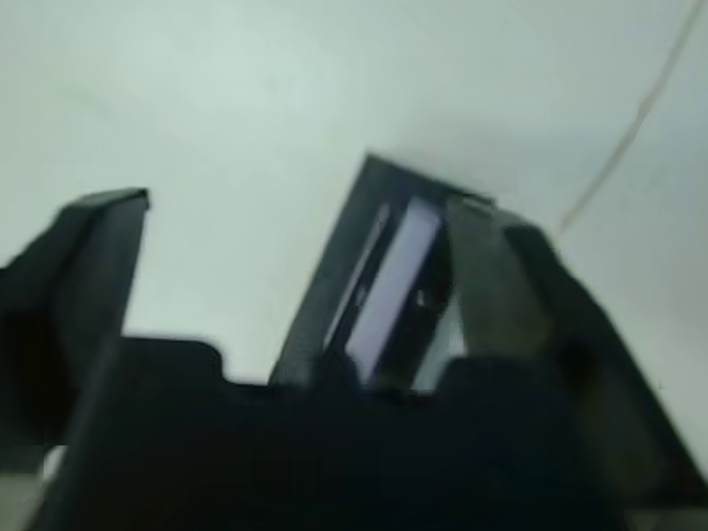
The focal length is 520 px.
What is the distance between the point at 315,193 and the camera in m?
0.233

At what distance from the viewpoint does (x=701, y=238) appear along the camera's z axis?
0.215 m

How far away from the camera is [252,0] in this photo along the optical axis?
237 mm

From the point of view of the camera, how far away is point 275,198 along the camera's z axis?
23.6 cm

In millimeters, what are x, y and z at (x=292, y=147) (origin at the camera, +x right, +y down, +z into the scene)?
(-28, -55, 235)

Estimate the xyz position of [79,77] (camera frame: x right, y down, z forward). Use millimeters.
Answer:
(-138, -95, 244)

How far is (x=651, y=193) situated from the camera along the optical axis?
0.710 ft

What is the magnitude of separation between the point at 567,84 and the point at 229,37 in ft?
0.495

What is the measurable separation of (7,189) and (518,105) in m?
0.253

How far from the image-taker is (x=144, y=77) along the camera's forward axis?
9.51 inches

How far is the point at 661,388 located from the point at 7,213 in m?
0.313

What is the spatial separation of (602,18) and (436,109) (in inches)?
2.89

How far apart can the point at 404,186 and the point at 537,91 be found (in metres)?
0.069

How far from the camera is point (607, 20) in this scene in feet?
0.716

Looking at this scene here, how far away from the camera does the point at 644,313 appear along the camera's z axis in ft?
0.711

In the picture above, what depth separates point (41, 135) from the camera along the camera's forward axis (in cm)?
24.7

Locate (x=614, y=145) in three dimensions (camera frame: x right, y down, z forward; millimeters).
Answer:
(104, -48, 218)

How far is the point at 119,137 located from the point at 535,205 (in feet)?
0.642
